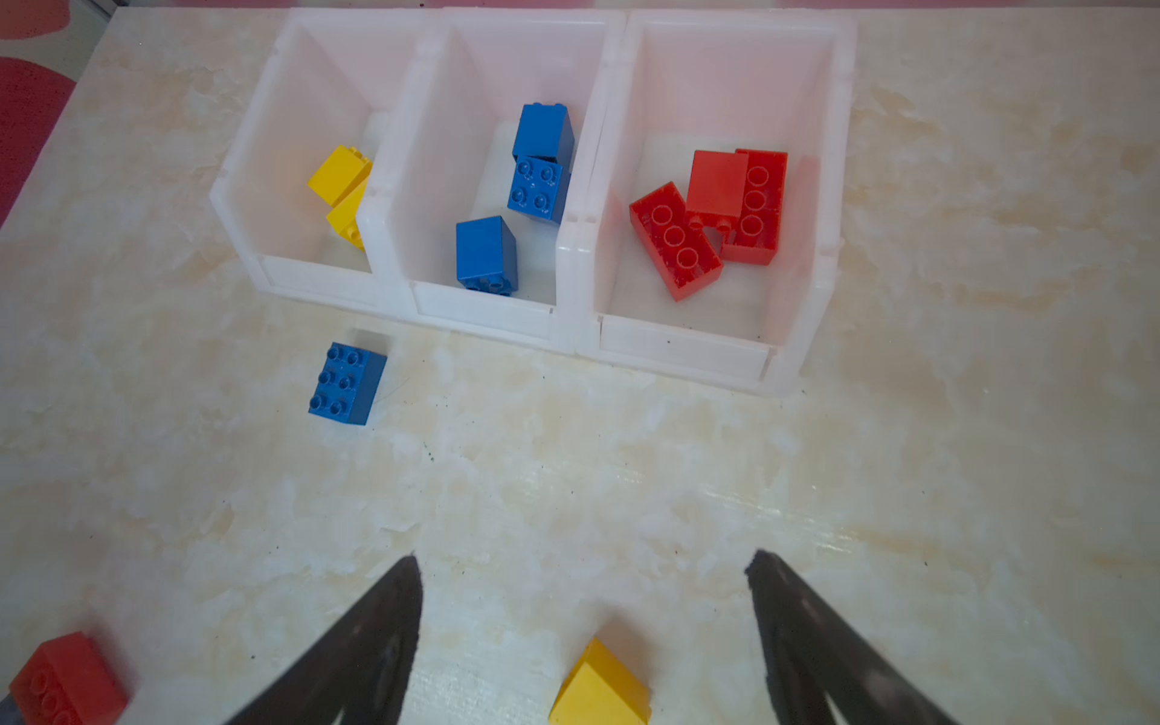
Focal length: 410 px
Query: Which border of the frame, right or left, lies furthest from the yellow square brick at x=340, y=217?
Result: Right.
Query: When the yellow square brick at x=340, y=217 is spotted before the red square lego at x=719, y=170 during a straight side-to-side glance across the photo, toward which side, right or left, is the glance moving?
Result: Right.
